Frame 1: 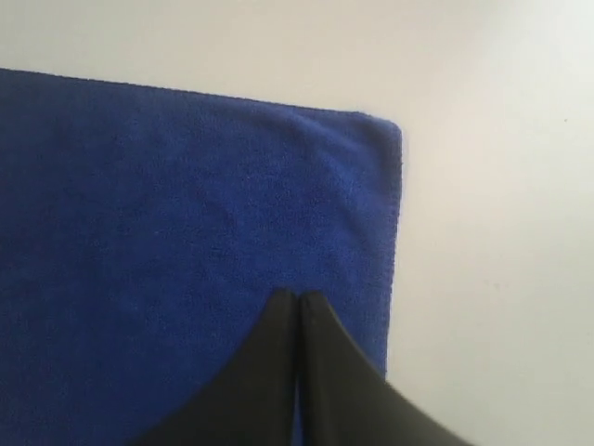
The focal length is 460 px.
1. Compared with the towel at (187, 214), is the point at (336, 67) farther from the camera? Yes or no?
yes
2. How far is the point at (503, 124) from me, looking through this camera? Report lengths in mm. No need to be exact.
289 mm
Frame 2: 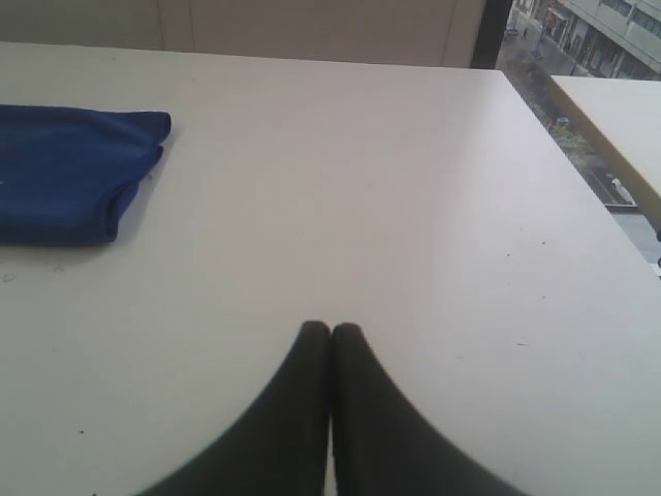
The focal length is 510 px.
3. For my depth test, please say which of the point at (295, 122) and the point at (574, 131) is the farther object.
the point at (574, 131)
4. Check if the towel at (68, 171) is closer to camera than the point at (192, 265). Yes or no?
no
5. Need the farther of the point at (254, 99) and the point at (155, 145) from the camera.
the point at (254, 99)
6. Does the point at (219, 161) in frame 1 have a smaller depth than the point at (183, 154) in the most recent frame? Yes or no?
yes
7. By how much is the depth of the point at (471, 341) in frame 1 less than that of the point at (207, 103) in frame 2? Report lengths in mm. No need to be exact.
326 mm
